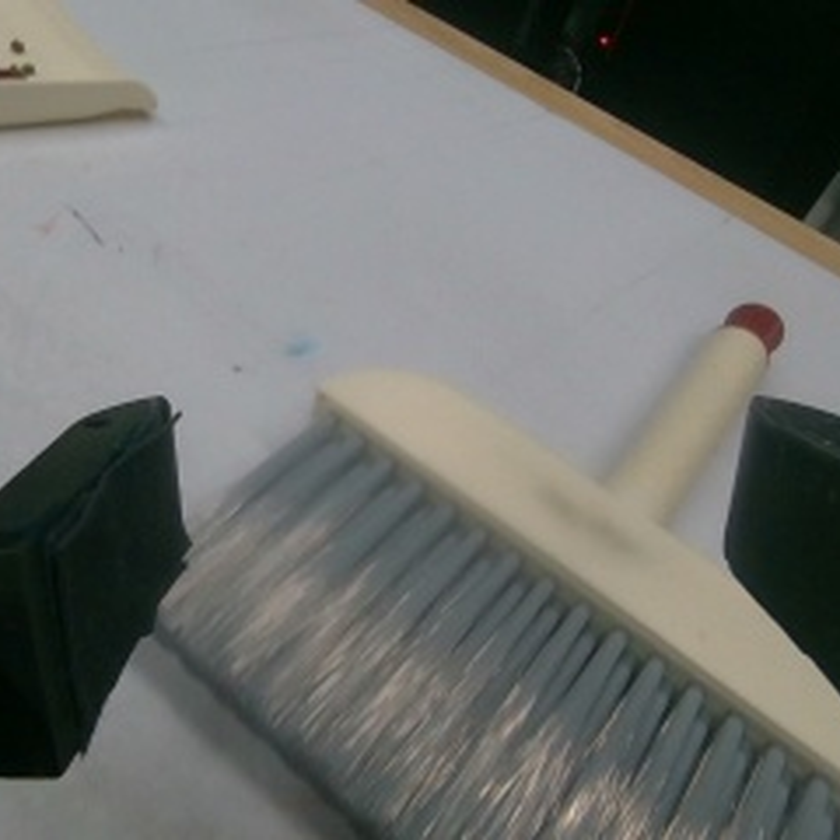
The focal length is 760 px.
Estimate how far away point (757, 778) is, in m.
0.150
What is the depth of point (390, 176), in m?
0.336
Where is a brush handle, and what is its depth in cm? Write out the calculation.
Pixel: (708, 397)
Edges: (671, 390), (729, 429)
Apparent span = sqrt((729 - 671)^2 + (429 - 390)^2) = 70 px
True span: about 2.1 cm
Distance = focal length * true span / apparent span = 760 * 2.1 / 70 = 22.8 cm
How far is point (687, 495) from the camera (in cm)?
23.6
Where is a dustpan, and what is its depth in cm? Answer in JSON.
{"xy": [78, 85], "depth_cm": 29.0}
